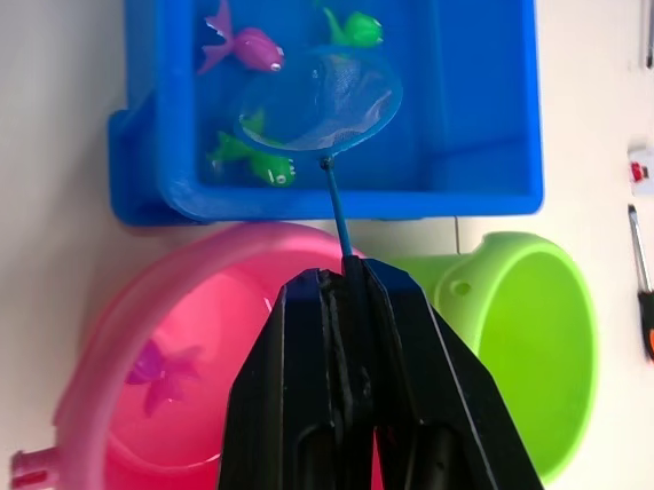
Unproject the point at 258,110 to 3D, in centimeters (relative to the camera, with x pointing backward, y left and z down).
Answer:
(-18.6, 2.9, -5.6)

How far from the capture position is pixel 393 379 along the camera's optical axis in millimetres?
62

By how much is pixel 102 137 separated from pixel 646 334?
0.55m

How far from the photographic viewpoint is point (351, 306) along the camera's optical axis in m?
0.08

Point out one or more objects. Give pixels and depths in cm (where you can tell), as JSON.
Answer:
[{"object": "pink fish", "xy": [159, 371], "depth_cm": 18.3}, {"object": "net", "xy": [323, 100]}]

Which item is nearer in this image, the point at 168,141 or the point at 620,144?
the point at 168,141

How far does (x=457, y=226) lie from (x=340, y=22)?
0.15m

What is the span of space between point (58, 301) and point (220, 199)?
3.48 inches

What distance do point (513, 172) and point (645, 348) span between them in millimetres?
384

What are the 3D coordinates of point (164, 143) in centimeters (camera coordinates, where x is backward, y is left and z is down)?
(-12.7, 4.7, -2.9)

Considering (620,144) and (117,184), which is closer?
(117,184)

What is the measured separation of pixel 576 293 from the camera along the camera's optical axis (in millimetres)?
227

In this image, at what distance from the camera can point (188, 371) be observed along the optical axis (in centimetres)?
18.9

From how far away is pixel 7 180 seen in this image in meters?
0.16

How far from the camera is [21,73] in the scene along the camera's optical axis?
6.47 inches

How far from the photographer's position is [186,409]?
7.39 inches

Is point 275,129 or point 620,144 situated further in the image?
point 620,144

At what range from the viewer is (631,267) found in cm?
47.8
